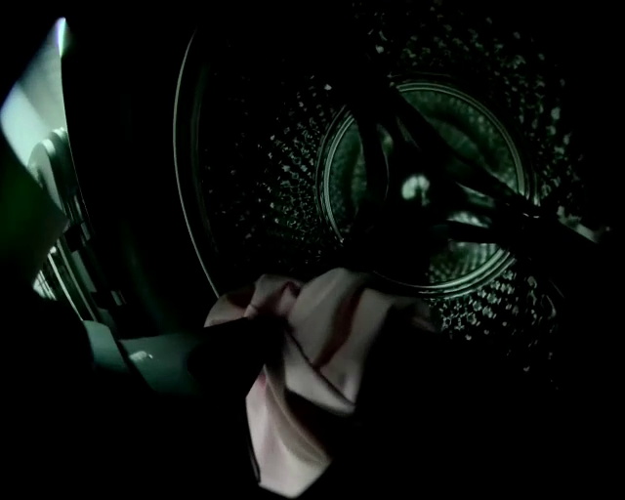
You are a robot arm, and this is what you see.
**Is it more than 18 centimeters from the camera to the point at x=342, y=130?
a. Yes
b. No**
a

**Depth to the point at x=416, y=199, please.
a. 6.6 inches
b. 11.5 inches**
b

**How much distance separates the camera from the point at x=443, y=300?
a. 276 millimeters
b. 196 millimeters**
a

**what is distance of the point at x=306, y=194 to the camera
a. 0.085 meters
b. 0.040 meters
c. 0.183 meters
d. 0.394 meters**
d

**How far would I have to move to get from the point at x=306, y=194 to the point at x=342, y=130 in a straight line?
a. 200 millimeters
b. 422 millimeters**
a

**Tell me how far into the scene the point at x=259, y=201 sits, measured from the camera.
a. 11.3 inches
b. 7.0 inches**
a

